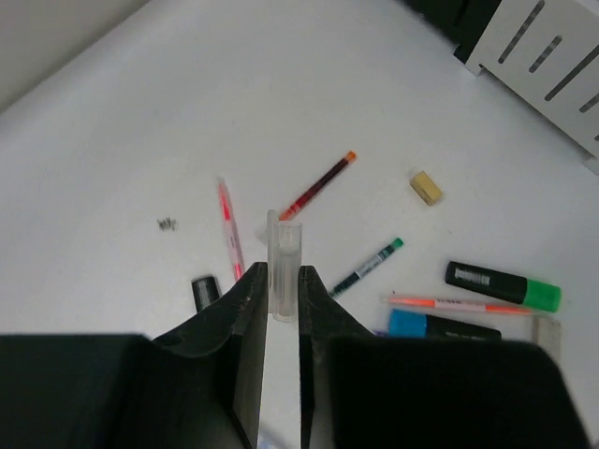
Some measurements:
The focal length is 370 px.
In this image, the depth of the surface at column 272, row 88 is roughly 44 centimetres.
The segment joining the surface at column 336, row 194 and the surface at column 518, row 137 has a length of 21 centimetres.
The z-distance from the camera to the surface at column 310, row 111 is 42 centimetres.
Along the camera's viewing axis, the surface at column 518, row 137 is 40 centimetres out.
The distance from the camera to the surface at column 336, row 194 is 40 centimetres.
